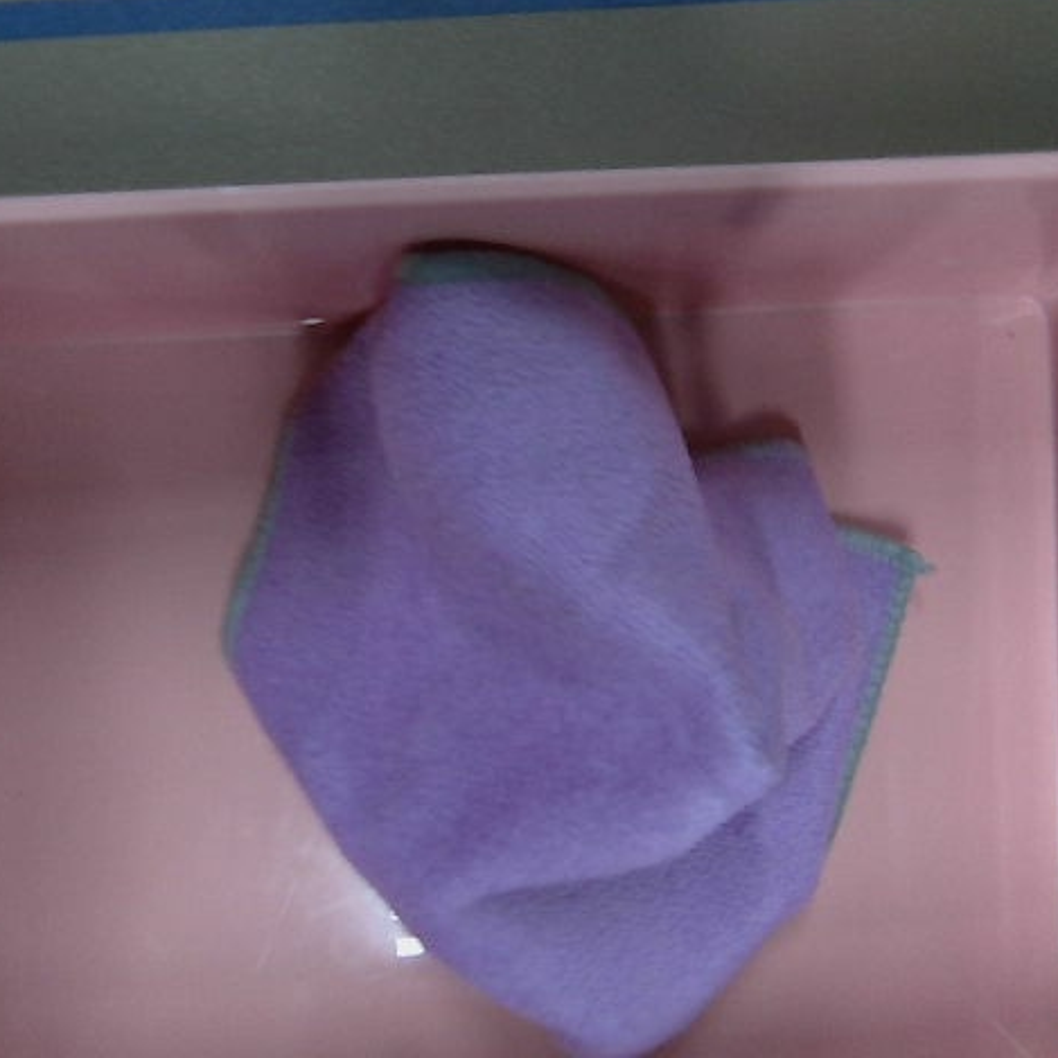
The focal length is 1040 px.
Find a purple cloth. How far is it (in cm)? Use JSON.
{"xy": [560, 662], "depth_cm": 21.7}
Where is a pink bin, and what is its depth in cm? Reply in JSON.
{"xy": [34, 838], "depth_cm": 27.2}
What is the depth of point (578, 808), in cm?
21.2
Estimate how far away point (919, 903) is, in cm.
28.6
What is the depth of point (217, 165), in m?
0.271
